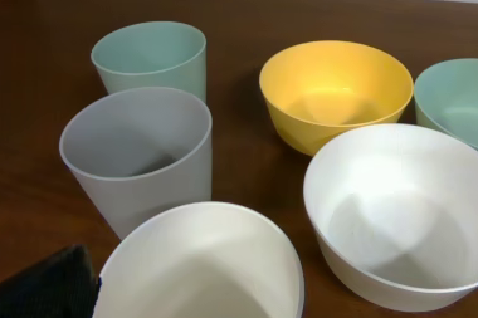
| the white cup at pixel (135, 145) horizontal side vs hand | Left |
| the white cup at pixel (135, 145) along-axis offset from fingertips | 0.154 metres |
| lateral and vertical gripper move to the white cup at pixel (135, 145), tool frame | Left by 0.101 metres, then down by 0.056 metres |
